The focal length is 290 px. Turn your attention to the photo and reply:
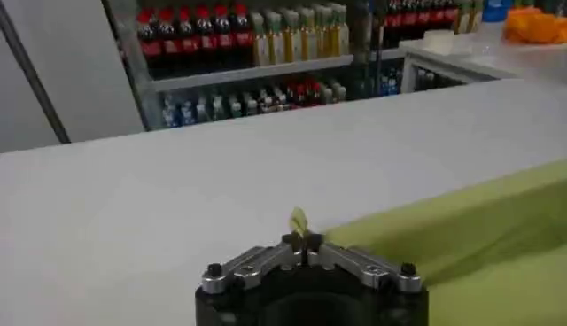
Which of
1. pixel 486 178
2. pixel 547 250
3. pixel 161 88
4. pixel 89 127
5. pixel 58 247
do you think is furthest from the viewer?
pixel 89 127

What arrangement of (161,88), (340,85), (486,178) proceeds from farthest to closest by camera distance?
(340,85), (161,88), (486,178)

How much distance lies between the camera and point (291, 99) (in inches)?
53.30

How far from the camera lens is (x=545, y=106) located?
541mm

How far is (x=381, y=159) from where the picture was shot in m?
0.423

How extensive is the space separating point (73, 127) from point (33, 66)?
0.360 m

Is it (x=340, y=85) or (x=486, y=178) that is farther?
(x=340, y=85)

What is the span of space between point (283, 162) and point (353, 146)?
0.116 m

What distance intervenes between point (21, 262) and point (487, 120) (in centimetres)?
69.0

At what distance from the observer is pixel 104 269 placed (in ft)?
0.942

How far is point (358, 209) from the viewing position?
336mm

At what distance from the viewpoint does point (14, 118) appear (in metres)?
1.641

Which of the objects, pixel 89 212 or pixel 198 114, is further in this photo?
pixel 198 114

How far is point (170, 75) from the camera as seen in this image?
1180 millimetres

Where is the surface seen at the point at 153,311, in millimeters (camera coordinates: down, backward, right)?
(122, -245, -110)

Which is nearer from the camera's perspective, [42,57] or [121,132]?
[42,57]

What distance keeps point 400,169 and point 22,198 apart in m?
0.528

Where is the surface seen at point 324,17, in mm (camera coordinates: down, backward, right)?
(-633, -1232, 170)

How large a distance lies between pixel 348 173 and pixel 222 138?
0.240m

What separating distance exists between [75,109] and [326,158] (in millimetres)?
1823

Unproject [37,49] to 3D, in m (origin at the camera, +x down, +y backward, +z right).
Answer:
(-0.613, -1.514, -1.286)

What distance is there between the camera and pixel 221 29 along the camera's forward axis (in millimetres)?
1154

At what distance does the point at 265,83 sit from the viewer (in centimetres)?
148.5
